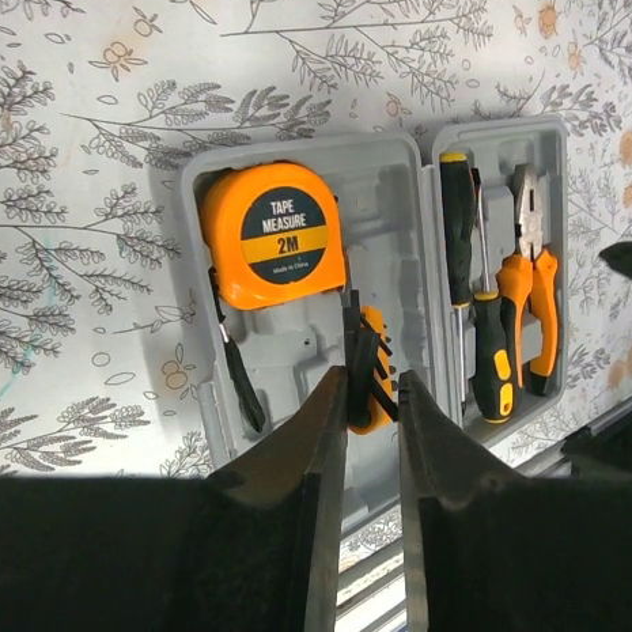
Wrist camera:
**Question:** As the wrist camera sees it, which direction, right or left, brings the gripper toward contact with the tape measure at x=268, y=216?
[A] left
[B] right
**Answer:** A

**Question:** Which way, right or left, would I slide the gripper in a photo edit to move it toward the tape measure?
[A] right
[B] left
**Answer:** B

